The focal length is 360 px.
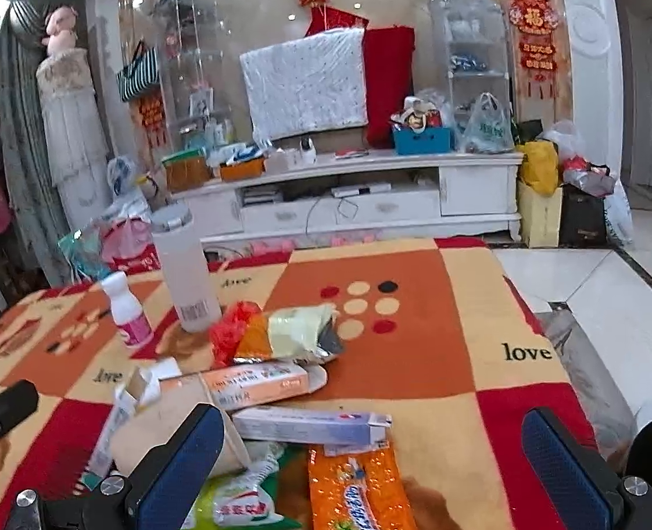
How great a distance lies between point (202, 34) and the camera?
5.839ft

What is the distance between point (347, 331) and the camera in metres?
0.419

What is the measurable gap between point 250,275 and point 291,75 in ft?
5.783

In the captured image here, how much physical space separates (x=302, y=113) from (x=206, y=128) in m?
0.613

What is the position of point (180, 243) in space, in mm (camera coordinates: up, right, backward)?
(31, -190, -441)

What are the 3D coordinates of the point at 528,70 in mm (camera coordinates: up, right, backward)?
(1151, 1089, -1581)

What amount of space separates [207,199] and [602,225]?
220.8cm

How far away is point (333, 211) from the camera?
1.885 m

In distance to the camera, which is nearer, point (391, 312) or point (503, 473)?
point (503, 473)

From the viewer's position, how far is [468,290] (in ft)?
1.511

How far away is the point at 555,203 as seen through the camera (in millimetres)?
1547

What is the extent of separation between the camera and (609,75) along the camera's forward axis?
4.865 ft

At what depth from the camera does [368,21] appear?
1.779 m

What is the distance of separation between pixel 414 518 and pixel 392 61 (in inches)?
82.78

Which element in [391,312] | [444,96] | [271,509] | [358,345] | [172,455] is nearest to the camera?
[172,455]

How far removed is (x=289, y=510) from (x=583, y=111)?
237.8 cm

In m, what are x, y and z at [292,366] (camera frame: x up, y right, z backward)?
(-0.097, -0.034, -0.336)

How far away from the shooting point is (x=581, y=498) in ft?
0.176

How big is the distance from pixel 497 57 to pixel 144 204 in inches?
86.81

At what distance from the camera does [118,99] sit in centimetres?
218.0

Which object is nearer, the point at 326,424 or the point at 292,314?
the point at 326,424

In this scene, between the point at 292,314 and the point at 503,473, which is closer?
the point at 503,473

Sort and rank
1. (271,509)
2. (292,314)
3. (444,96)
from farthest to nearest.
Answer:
(444,96) > (292,314) > (271,509)
